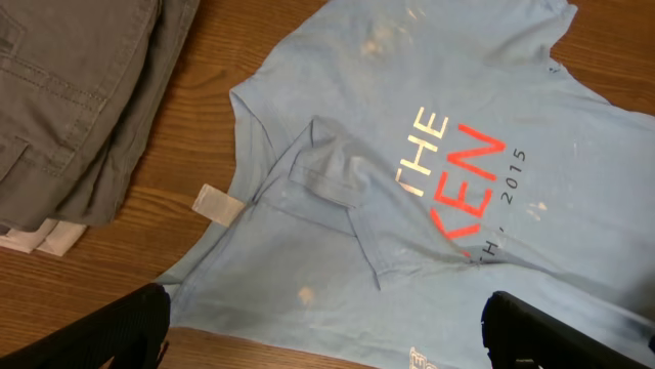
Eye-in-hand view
Distance, please: fingertips to the fabric seen at (435, 158). (in inches) Reply in plain English. -> The distance separating the fabric seen at (435, 158) from the fingertips is 10.6 inches.
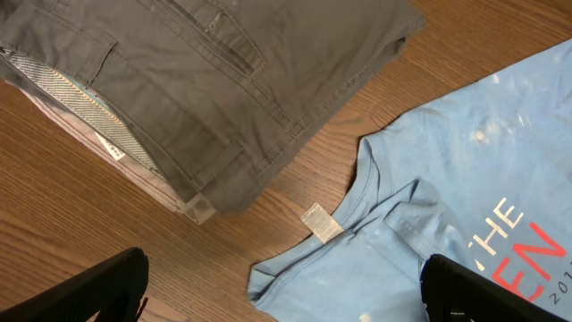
Distance, please: fingertips to the blue cloth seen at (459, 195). (in inches) Reply in plain English. -> The distance separating the blue cloth from the fingertips is 12.3 inches.
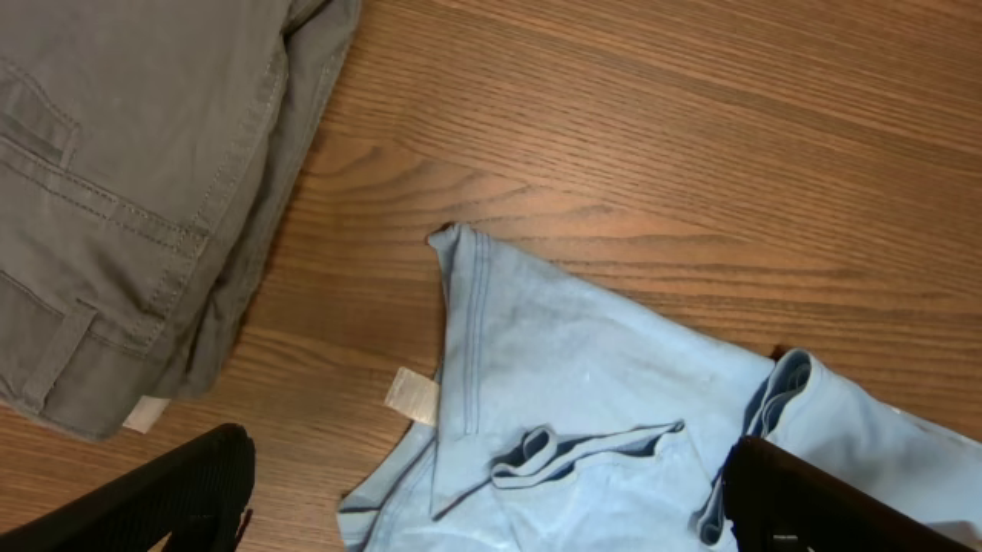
Distance, please: fingertips to the fabric seen at (164, 92). (in inches) Reply in plain English. -> The distance separating the fabric seen at (164, 92) from the fingertips is 7.7 inches.
